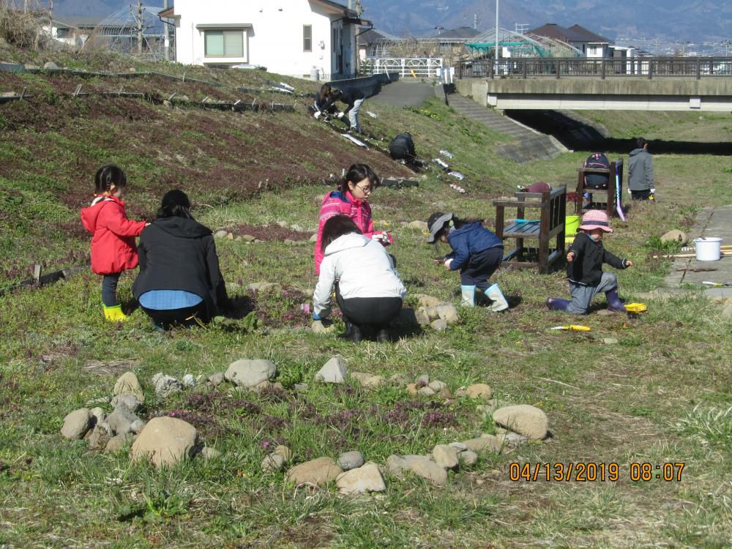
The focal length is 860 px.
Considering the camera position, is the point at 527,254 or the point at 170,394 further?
the point at 527,254

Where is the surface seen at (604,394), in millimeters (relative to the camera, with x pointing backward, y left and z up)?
(-6211, -1711, -860)

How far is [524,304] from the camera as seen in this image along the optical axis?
366 inches

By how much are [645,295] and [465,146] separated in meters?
24.1

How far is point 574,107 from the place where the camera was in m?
40.3

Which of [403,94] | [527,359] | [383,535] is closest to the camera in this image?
[383,535]

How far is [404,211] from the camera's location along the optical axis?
17.0 m

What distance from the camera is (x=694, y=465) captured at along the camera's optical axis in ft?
16.1

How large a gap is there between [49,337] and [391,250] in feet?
19.5

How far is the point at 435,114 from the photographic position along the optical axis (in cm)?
3891

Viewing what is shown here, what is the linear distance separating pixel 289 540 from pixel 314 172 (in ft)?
53.7

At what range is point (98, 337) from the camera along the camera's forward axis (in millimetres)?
7508

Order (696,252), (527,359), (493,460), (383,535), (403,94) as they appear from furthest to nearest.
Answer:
(403,94)
(696,252)
(527,359)
(493,460)
(383,535)

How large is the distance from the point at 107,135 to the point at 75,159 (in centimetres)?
196

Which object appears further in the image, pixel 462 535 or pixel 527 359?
pixel 527 359

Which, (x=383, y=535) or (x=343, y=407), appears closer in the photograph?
(x=383, y=535)

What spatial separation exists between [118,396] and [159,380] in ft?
1.30

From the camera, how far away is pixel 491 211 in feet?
58.0

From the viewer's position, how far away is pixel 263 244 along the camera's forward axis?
1246 cm

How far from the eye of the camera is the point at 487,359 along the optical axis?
7.03m

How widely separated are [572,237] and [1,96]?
10.9m

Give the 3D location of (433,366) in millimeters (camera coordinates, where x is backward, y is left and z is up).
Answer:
(-6789, -532, -721)

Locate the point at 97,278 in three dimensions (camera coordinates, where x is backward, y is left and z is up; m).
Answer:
(-9.61, 2.98, -0.04)
